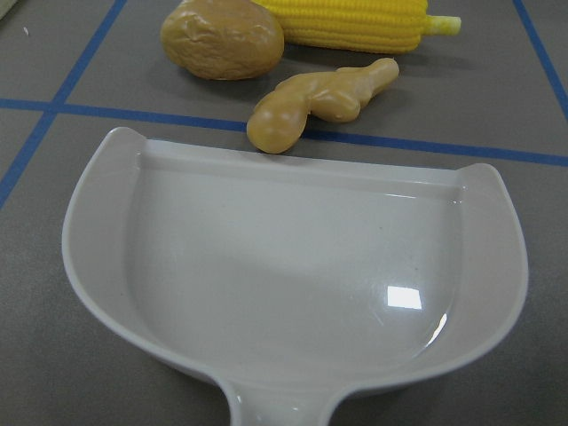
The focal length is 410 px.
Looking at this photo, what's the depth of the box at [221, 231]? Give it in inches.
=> I'd need a view that shows the box, and this one doesn't.
If I'm looking through this camera, how far away is the dustpan at [292, 267]? Give it in inches.
=> approximately 9.3 inches
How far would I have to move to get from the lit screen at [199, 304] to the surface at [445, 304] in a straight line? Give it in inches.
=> I can't answer that: there isn't a lit screen in the photo.
What's the length of the vector from the surface at [92, 401] to the surface at [14, 22]? Give it in inches.
=> approximately 13.7 inches
Which has the lower depth value, the surface at [4, 108] or the surface at [255, 322]?
=> the surface at [255, 322]
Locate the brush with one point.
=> I can't answer that: there isn't a brush in the photo.
